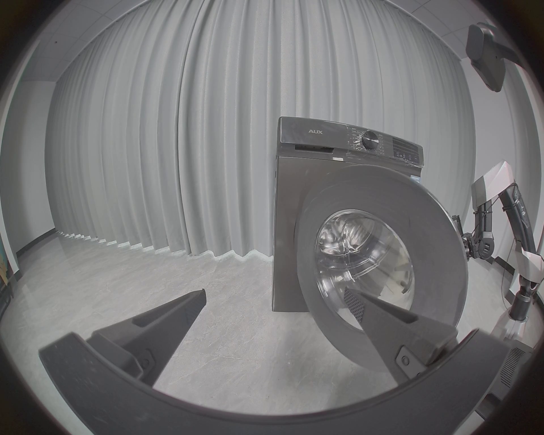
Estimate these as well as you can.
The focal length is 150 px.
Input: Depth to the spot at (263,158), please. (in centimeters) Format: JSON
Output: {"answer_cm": 90.5}
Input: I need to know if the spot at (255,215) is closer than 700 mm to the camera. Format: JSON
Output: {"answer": false}
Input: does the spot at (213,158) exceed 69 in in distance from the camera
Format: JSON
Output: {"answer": false}
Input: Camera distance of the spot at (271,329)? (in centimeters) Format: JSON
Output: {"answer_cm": 57.9}
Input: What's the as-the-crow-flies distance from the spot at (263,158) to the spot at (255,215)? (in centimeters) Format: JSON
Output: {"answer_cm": 39.8}
